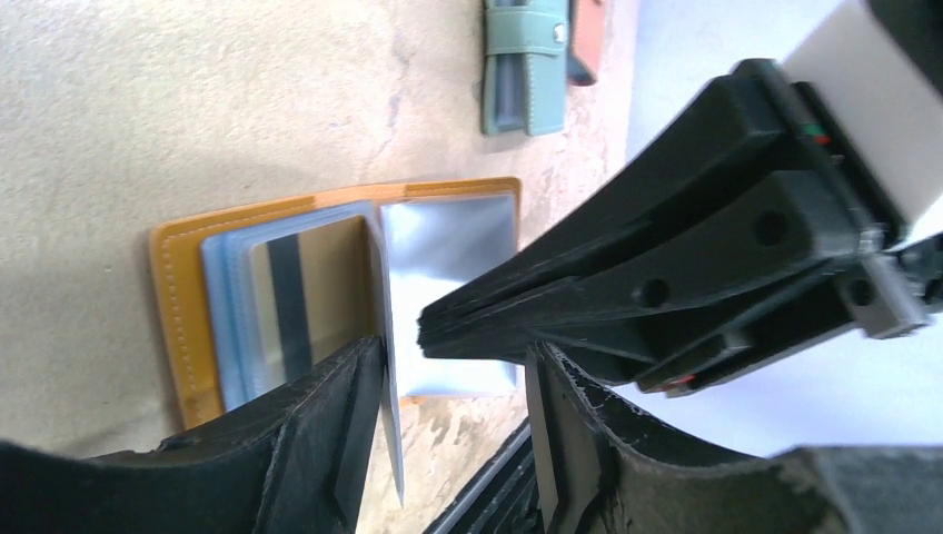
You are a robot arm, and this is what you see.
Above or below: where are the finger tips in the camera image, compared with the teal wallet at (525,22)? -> below
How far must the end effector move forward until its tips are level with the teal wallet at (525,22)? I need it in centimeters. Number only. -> 17.3
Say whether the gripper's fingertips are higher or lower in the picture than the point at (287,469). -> higher
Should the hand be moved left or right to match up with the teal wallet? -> right
